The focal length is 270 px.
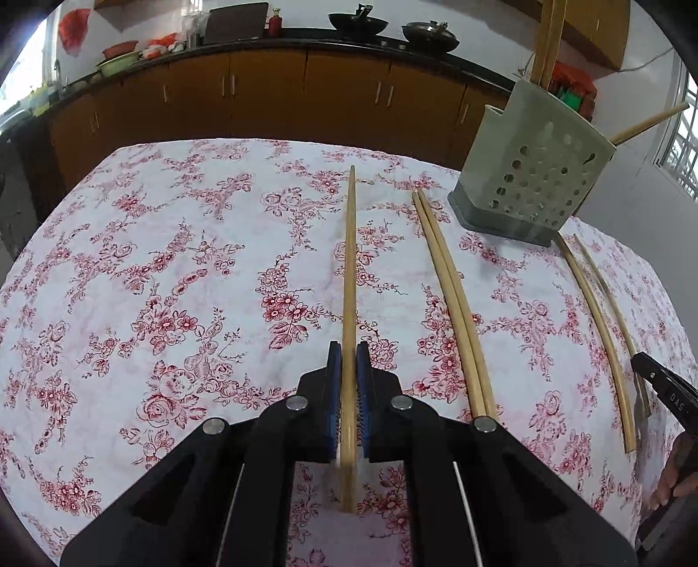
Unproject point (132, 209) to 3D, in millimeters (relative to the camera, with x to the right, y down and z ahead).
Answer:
(-193, -66, 177)

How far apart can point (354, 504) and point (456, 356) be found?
0.319ft

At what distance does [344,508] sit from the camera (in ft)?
0.280

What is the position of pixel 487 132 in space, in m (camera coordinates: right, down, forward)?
(0.117, -0.127, 0.179)

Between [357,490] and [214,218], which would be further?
[214,218]

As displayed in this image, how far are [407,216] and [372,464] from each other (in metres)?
0.186

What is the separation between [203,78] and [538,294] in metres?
1.547

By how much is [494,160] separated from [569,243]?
0.672 feet

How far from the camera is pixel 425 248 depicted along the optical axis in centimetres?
19.7

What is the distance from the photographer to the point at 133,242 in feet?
0.509

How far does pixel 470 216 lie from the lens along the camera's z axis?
21.9cm

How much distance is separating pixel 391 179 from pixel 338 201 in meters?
0.076

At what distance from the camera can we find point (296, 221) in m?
0.193

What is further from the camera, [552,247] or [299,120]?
[299,120]

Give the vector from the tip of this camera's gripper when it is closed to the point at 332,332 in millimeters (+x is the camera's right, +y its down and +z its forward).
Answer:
(-8, -9, 10)

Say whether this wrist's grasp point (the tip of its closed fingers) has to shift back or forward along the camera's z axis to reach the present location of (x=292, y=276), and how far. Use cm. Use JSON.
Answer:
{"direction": "forward", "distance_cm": 2.9}

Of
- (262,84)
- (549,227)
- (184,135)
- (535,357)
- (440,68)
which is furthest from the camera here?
(184,135)

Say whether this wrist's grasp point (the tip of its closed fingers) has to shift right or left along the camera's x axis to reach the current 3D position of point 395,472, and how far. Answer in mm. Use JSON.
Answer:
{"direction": "right", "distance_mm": 22}

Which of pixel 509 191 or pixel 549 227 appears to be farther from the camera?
pixel 549 227

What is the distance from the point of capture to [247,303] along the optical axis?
14.3cm

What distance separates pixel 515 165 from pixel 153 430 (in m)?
0.292

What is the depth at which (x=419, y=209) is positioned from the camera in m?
0.225

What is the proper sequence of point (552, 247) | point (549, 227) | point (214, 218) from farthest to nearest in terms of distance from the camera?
point (552, 247), point (549, 227), point (214, 218)

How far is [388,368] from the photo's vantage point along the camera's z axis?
0.132 metres

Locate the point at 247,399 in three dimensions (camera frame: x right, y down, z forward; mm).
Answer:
(-46, 54, 110)

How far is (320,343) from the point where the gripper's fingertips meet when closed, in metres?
0.015

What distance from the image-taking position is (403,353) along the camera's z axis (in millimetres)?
139
